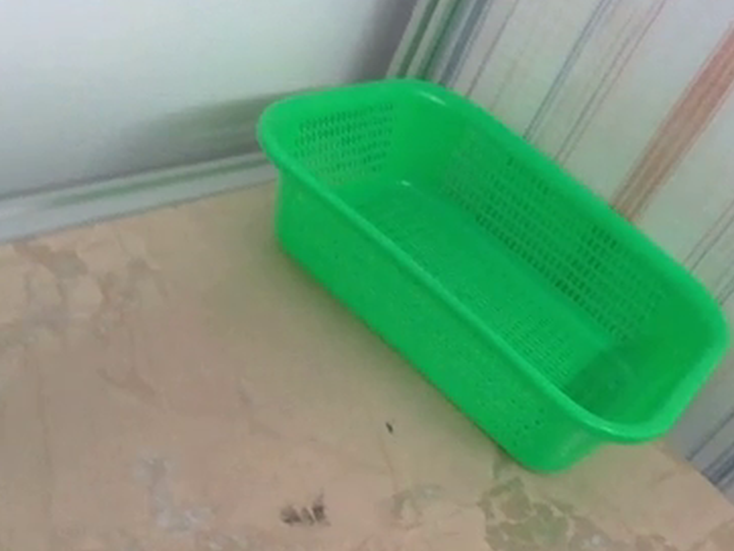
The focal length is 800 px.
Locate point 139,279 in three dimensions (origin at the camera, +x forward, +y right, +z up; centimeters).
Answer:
(57.4, -15.6, -0.4)

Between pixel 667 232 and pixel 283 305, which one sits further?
pixel 667 232

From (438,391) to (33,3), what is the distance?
385 mm

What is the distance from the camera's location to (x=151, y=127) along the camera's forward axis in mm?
727

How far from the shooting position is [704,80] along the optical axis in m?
0.632

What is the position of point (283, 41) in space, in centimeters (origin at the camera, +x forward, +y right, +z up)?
(76.8, -7.4, 21.5)

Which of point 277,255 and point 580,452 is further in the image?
point 277,255

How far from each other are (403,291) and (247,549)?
0.203 metres

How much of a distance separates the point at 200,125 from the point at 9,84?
191 millimetres

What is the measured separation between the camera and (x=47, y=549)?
41.0cm

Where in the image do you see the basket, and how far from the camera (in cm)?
[499, 267], 74.4 cm

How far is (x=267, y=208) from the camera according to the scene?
68.9 cm

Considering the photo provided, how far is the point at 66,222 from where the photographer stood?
595mm

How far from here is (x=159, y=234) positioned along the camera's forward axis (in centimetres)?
61.7

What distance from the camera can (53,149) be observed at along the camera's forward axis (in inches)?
26.46

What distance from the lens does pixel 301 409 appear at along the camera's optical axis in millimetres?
536

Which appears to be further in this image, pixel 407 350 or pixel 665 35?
pixel 665 35

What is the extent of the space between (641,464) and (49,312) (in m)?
0.450
